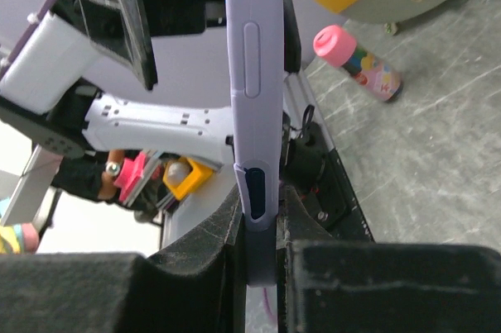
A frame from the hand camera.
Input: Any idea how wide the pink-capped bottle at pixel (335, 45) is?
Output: around 3.5 centimetres
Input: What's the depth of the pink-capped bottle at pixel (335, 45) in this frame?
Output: around 42.1 centimetres
